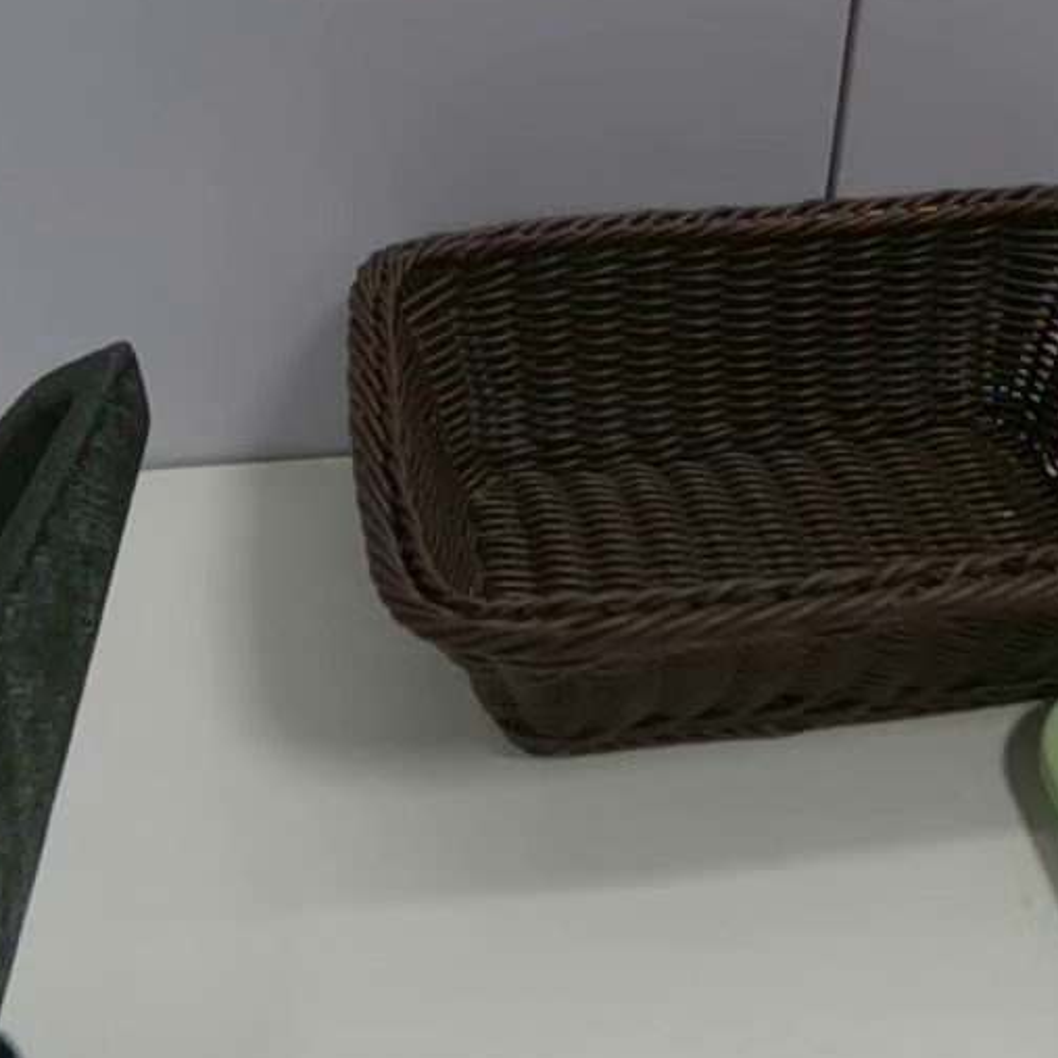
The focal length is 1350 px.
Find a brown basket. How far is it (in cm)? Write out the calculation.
Location: (762, 506)
Edges: (801, 206), (847, 721)
Size in pixels = sqrt((847 - 801)^2 + (721 - 206)^2) = 517 px
Actual size: about 18.8 cm
Distance from the camera = focal length * actual size / size in pixels = 1350 * 18.8 / 517 = 49.1 cm
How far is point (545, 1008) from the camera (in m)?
0.373
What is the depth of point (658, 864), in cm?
40.8
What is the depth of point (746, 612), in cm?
35.5
